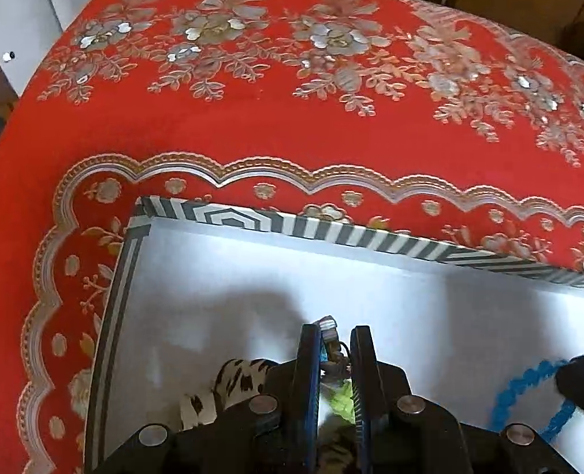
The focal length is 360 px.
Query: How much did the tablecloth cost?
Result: Can't tell from the photo.
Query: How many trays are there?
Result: There is one tray.
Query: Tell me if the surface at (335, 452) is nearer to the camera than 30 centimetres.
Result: Yes.
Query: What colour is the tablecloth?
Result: The tablecloth is mainly red.
